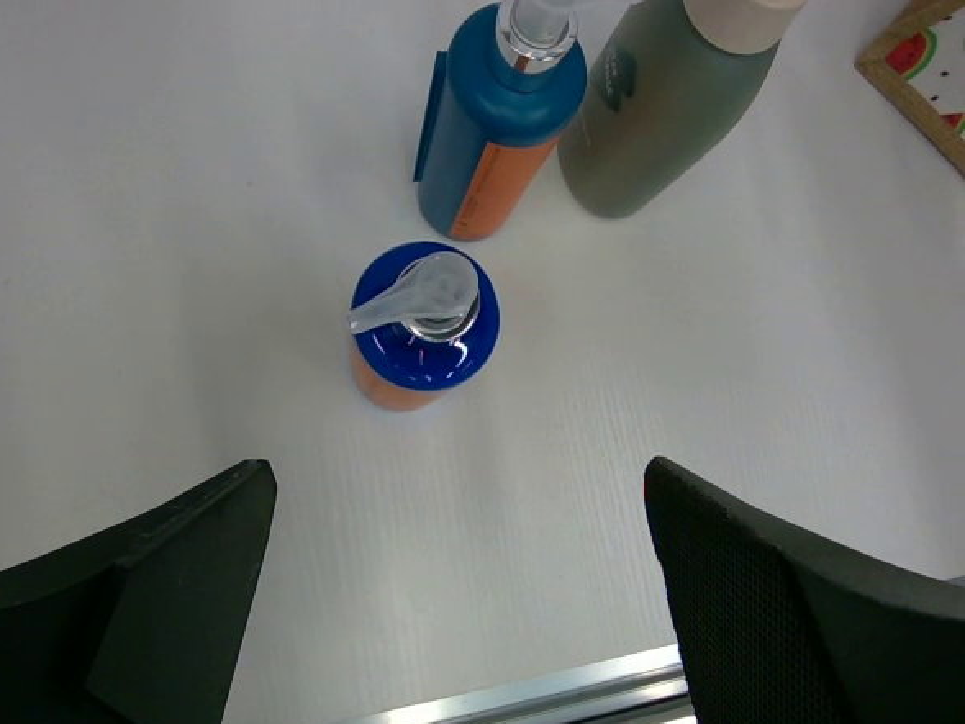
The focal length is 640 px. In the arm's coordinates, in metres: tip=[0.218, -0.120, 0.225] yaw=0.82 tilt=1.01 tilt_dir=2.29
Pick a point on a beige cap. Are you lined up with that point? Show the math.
Beige cap: pixel (744, 27)
Where the gripper would land if it went straight down: (397, 476)
Error right in the image ≈ 0.120 m
Error up in the image ≈ 0.168 m
Image right, in the arm's axes = (cos(yaw), sin(yaw)) = (cos(0.82), sin(0.82)) = (0.682, 0.731)
Image up, in the arm's axes = (-sin(yaw), cos(yaw)) = (-0.731, 0.682)
Move = error right × image right + error up × image up = 0.120 × (0.682, 0.731) + 0.168 × (-0.731, 0.682) = (-0.041, 0.202) m
Goal = tip + move = (0.218, -0.120) + (-0.041, 0.202) = (0.177, 0.082) m
Length of the move = √((-0.041)² + 0.202²) = 0.206 m
Lined up (within 0.02 m)? 0.206 ≥ 0.02, so no
